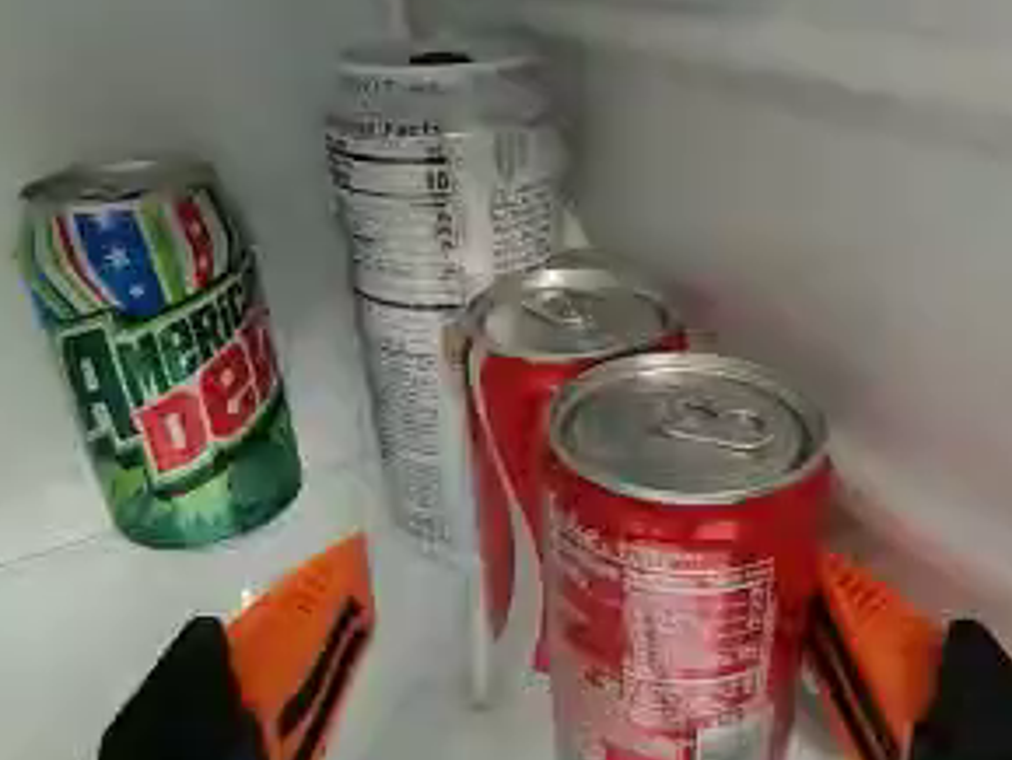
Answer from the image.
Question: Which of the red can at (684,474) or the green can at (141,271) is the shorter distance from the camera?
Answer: Closer: the red can

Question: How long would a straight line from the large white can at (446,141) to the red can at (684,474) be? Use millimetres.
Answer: Estimated: 115 millimetres.

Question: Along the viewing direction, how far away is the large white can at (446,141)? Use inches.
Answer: About 8.3 inches.

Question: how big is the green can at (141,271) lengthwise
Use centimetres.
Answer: Best guess, 12.4 centimetres.

